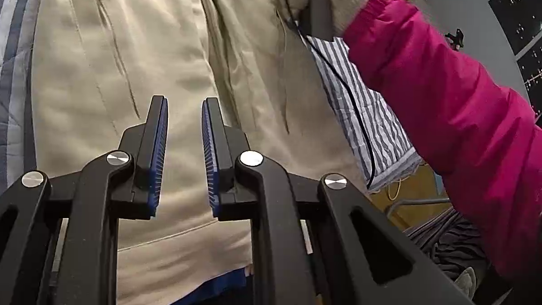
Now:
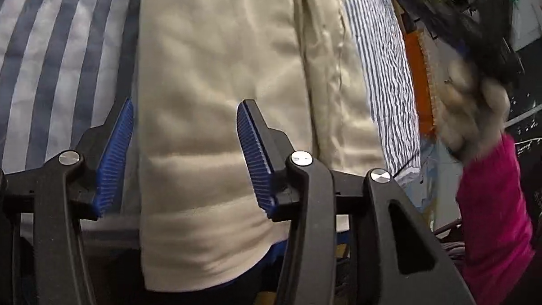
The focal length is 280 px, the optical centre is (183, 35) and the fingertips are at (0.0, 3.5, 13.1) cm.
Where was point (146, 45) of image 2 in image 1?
[33, 118]
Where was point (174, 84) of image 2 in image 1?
[58, 149]
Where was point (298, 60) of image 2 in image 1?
[214, 90]
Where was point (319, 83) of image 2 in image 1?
[243, 109]
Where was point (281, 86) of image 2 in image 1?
[185, 124]
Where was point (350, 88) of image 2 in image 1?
[297, 101]
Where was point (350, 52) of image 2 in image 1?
[294, 60]
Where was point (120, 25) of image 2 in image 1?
[21, 103]
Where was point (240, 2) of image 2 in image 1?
[128, 50]
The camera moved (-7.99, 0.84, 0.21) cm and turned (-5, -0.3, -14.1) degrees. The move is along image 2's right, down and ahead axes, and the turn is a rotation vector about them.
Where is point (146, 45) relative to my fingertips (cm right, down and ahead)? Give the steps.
Same point in image 1: (33, 118)
Lens distortion: too large to triangulate
Estimated depth ≈ 15.1 cm
Right of the camera = (x - centre x) · depth / focal length = (146 - 183) · 15.1 / 280 = -2.0 cm
Down from the camera = (y - centre y) · depth / focal length = (45 - 35) · 15.1 / 280 = 0.5 cm
From the fingertips = (right, down, depth) - fingertips = (-2.0, 0.5, 15.1) - (0.0, 3.5, 13.1) = (-2.0, -3.0, 2.0) cm
If I closed now, would that point be between the fingertips? no
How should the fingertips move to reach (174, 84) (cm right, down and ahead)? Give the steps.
Same point in image 1: (58, 149)
Lens distortion: too large to triangulate
Estimated depth ≈ 14.1 cm
Right of the camera = (x - centre x) · depth / focal length = (174 - 183) · 14.1 / 280 = -0.5 cm
Down from the camera = (y - centre y) · depth / focal length = (84 - 35) · 14.1 / 280 = 2.5 cm
From the fingertips = (right, down, depth) - fingertips = (-0.5, 2.5, 14.1) - (0.0, 3.5, 13.1) = (-0.5, -1.0, 1.0) cm
If I closed now, would that point be between the fingertips? maybe
